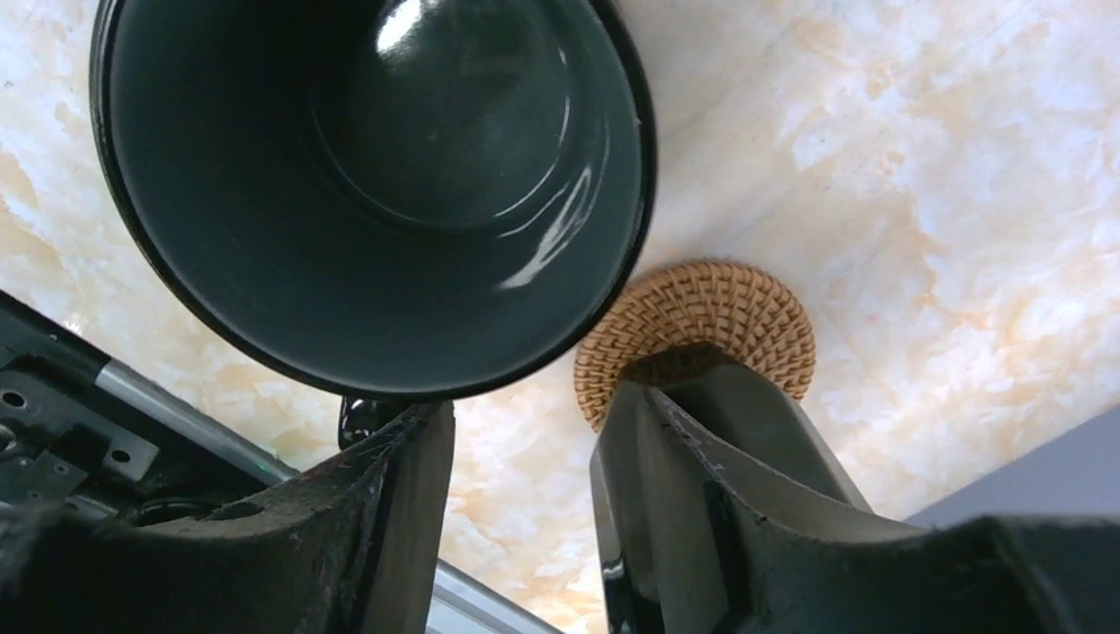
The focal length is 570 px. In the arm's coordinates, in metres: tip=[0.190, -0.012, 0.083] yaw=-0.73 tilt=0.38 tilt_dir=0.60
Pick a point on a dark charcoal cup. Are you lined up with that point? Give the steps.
Dark charcoal cup: at (379, 157)
Where the gripper would land: (530, 282)
Gap right in the image ~ -0.047 m
Gap up in the image ~ 0.049 m
Image right, in the arm's axes = (cos(yaw), sin(yaw)) = (cos(-0.73), sin(-0.73)) = (0.745, -0.667)
Image up, in the arm's axes = (-sin(yaw), cos(yaw)) = (0.667, 0.745)
Move = gap right * image right + gap up * image up = -0.047 * (0.745, -0.667) + 0.049 * (0.667, 0.745) = (-0.002, 0.068) m
Target = tip + move = (0.190, -0.012) + (-0.002, 0.068) = (0.188, 0.056) m
Length of the move = sqrt((-0.002)**2 + 0.068**2) = 0.068 m
Lined up (within 0.02 m)? 0.068 >= 0.02, so no
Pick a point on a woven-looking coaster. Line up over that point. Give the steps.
Woven-looking coaster: at (701, 303)
Where the gripper would land: (530, 282)
Gap right in the image ~ 0.063 m
Gap up in the image ~ -0.008 m
Image right, in the arm's axes = (cos(yaw), sin(yaw)) = (cos(-0.73), sin(-0.73)) = (0.745, -0.667)
Image up, in the arm's axes = (-sin(yaw), cos(yaw)) = (0.667, 0.745)
Move = gap right * image right + gap up * image up = 0.063 * (0.745, -0.667) + (-0.008) * (0.667, 0.745) = (0.042, -0.048) m
Target = tip + move = (0.190, -0.012) + (0.042, -0.048) = (0.232, -0.060) m
Length of the move = sqrt(0.042**2 + (-0.048)**2) = 0.064 m
Already lined up (within 0.02 m)? 0.064 >= 0.02, so no
